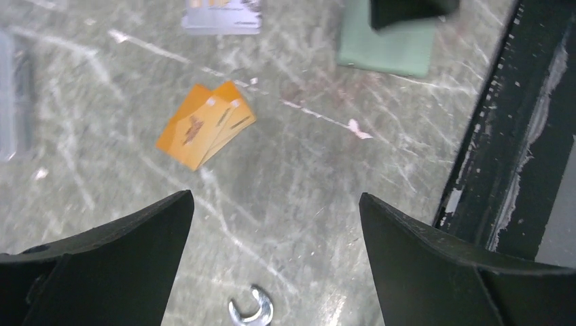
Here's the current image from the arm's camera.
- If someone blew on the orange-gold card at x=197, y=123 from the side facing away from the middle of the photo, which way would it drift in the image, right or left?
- Right
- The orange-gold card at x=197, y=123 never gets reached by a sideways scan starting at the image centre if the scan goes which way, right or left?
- Right
